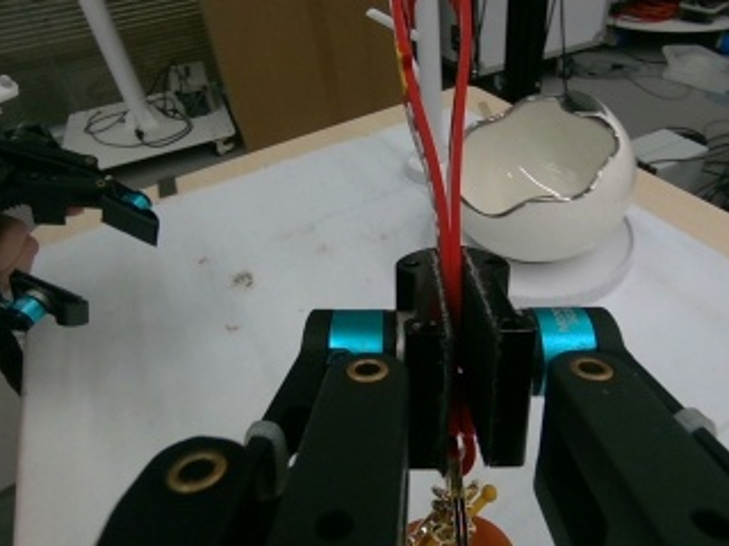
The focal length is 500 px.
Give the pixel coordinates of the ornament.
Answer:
(461, 515)

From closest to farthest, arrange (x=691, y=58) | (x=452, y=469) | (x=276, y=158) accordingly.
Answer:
(x=452, y=469) < (x=276, y=158) < (x=691, y=58)

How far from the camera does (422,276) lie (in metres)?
0.097

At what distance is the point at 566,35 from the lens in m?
2.135

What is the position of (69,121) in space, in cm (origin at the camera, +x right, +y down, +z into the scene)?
(-128.4, -66.3, 223.6)

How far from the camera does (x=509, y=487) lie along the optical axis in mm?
261

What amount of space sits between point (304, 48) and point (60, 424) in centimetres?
174.4

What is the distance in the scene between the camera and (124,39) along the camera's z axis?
2.157 meters

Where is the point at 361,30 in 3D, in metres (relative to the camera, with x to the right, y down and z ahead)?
(-0.010, -0.904, 1.841)

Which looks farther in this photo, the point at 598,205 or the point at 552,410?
the point at 598,205

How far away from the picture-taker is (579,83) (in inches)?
86.38

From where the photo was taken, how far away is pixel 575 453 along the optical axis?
0.200 feet

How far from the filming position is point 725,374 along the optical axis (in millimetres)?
292

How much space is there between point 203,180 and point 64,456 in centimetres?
36.0

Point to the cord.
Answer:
(456,149)

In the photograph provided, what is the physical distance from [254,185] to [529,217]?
32.9 cm

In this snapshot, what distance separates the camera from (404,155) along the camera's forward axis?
551 millimetres

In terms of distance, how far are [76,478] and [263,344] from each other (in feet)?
0.446

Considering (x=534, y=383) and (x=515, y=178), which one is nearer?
(x=534, y=383)
